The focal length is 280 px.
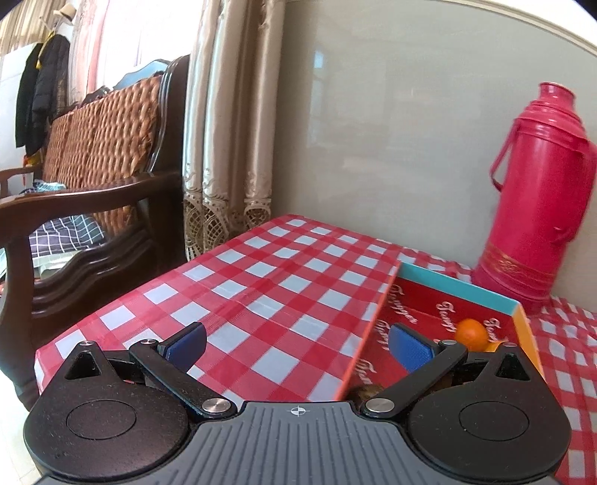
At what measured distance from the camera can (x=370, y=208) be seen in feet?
1.83

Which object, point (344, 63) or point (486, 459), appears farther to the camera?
point (344, 63)

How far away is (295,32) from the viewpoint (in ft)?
1.60

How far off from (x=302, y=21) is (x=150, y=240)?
2.155 ft

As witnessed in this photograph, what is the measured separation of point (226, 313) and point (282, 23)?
58.1 cm

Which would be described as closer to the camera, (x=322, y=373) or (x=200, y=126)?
(x=322, y=373)

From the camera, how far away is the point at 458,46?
0.34 metres

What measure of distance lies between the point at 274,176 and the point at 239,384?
529 mm

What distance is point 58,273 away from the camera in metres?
0.46

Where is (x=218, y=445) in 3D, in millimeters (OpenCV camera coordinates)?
(-16, 39, 46)

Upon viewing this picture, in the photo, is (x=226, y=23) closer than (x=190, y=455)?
No

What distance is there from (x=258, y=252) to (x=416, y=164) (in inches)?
13.37

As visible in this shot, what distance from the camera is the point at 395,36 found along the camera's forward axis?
39.7 centimetres

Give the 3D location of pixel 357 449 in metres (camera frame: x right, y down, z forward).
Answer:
(0.012, 0.039, 0.046)

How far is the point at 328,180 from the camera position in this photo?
0.59 m

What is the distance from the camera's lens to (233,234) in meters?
0.62

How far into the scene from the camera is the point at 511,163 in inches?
12.28
